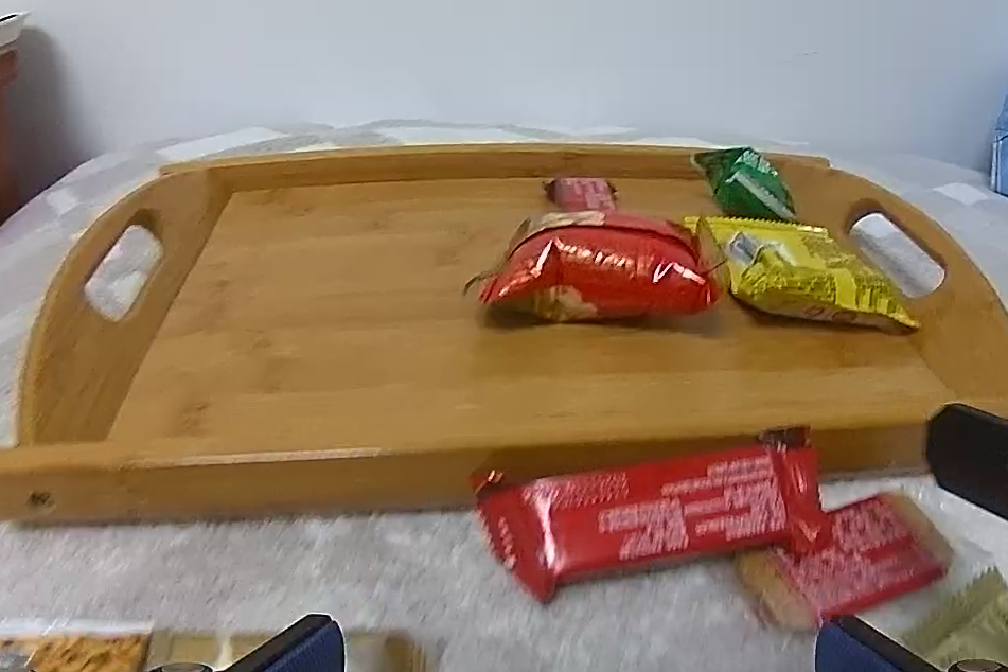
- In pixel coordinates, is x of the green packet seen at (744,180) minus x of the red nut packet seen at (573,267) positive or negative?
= positive
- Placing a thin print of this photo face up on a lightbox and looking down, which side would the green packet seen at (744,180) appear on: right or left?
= right
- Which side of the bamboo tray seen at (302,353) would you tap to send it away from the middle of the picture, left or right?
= right
